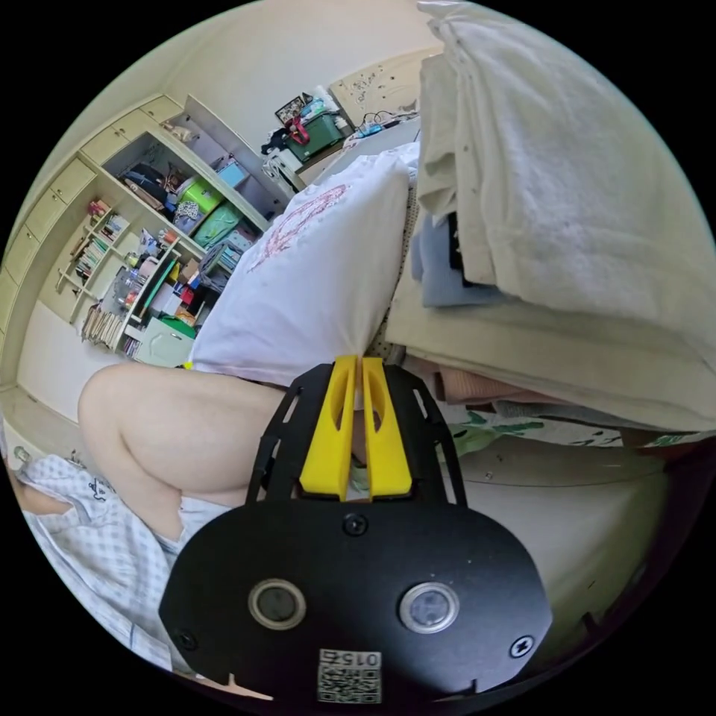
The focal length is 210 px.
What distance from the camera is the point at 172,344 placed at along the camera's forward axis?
2457 millimetres

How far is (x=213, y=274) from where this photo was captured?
258.5cm

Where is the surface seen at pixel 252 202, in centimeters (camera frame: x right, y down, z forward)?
(-241.6, -357.5, 355.4)

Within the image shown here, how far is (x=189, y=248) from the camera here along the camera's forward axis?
2.49 meters

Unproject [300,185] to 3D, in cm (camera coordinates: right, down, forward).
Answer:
(-97.5, -290.4, 266.6)

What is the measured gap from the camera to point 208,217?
2.65 m

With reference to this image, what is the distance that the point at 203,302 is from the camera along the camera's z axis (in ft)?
10.91

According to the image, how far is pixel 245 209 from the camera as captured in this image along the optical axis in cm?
289.8

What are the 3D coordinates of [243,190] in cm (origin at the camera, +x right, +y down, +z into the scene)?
(-254.2, -373.2, 325.3)

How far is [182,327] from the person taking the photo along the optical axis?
9.180 ft

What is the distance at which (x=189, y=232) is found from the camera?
2.42 m

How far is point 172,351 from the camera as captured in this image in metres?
2.46
